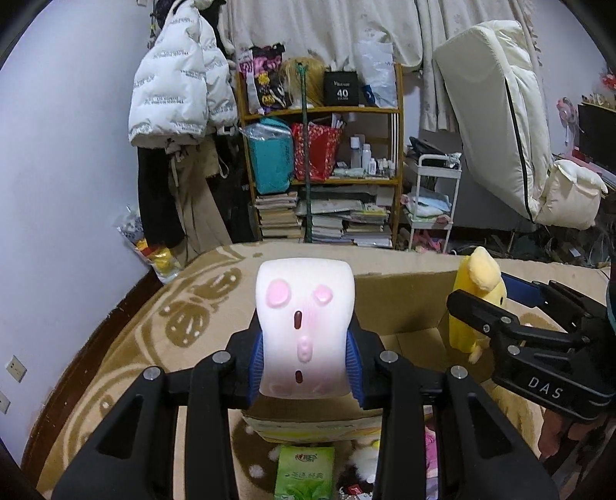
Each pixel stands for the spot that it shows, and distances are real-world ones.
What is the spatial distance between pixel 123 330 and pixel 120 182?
32.46 inches

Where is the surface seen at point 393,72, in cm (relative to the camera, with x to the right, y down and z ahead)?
(37.5, -75.7, 73.9)

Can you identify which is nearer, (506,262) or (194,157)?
(506,262)

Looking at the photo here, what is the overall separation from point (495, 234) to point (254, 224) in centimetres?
158.0

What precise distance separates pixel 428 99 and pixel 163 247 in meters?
1.459

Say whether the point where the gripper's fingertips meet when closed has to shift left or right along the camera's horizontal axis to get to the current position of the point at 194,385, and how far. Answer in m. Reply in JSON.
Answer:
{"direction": "left", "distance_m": 0.033}

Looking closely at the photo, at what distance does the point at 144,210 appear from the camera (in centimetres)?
84.1

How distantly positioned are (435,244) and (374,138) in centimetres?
67.8

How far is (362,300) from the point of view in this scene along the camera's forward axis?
25.9 cm

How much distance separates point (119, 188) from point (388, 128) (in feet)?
4.502

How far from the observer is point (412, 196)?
92.1 centimetres

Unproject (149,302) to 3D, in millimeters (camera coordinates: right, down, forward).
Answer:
(-345, 114, 437)

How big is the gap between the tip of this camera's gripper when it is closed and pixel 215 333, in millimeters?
261

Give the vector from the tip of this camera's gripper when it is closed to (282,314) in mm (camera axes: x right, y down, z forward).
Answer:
(-9, -8, -32)

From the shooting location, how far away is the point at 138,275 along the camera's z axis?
1.018 metres

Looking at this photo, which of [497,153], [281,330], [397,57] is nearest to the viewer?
[281,330]

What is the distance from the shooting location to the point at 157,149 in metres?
0.775

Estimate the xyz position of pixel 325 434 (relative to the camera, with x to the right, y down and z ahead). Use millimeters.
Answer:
(17, 152, 153)

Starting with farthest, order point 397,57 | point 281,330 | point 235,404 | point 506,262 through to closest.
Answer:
point 397,57 > point 506,262 > point 281,330 > point 235,404

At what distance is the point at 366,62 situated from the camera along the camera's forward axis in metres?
0.739

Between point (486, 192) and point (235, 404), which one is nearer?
point (235, 404)

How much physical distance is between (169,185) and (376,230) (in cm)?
98.7

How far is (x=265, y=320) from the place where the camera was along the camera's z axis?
99mm

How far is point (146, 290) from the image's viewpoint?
1.070 meters

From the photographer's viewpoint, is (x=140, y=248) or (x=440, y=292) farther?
(x=140, y=248)

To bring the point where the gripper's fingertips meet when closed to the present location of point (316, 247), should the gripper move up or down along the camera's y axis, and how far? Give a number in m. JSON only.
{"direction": "up", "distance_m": 0.043}

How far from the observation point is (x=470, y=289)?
5.02 inches
